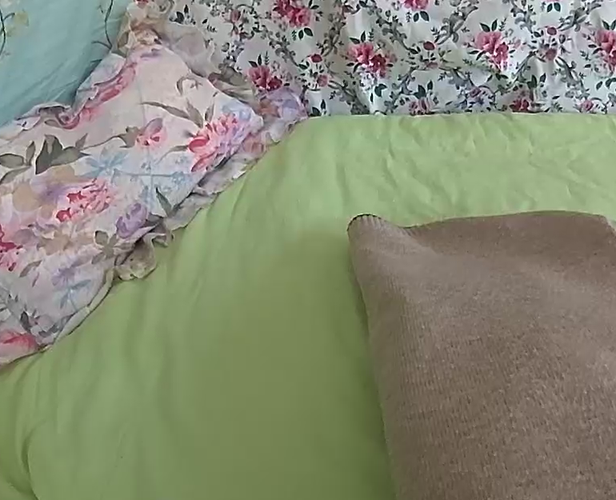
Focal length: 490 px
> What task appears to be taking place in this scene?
A knitted item appears to be being folded or arranged on a bed.
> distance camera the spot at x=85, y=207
17.4 inches.
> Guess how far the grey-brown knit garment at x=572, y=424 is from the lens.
6.9 inches.
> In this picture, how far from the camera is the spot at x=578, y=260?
11.3 inches.
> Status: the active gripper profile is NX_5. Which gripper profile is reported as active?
NX_5
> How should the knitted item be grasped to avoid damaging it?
Gently, without snagging the knit
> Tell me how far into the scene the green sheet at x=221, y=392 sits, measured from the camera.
12.5 inches.
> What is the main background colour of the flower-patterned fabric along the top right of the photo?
White
